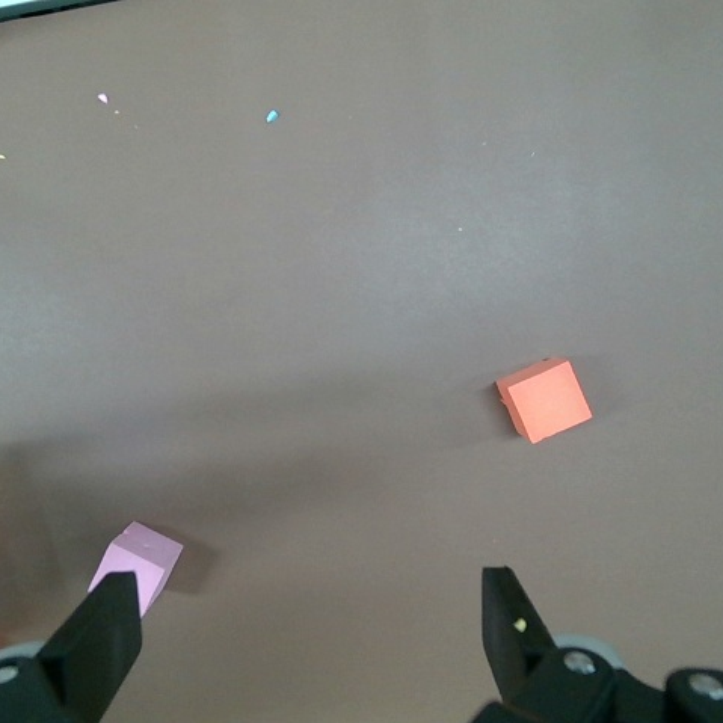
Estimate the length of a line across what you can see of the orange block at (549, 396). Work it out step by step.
Physical size ≈ 6.9 cm
Opposite edges: (510, 414), (579, 384)
Apparent size = √((579 − 510)² + (414 − 384)²) = 75 px
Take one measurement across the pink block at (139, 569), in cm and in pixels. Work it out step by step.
Physical size ≈ 6.6 cm
Opposite edges: (105, 552), (165, 582)
Apparent size = √((165 − 105)² + (582 − 552)²) = 67 px
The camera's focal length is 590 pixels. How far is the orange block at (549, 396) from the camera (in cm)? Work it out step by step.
Depth = focal length × physical size ÷ apparent size = 590 × 6.9 ÷ 75 = 54.3 cm
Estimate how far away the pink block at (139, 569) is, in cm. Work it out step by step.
Depth = focal length × physical size ÷ apparent size = 590 × 6.6 ÷ 67 = 58.1 cm
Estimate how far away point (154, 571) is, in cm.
58.1
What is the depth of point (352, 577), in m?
0.633
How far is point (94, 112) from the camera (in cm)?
59.8
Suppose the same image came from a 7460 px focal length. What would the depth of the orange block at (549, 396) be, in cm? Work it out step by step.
Depth = focal length × physical size ÷ apparent size = 7460 × 6.9 ÷ 75 = 686.3 cm
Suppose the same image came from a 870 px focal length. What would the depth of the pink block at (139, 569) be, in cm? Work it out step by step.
Depth = focal length × physical size ÷ apparent size = 870 × 6.6 ÷ 67 = 85.7 cm
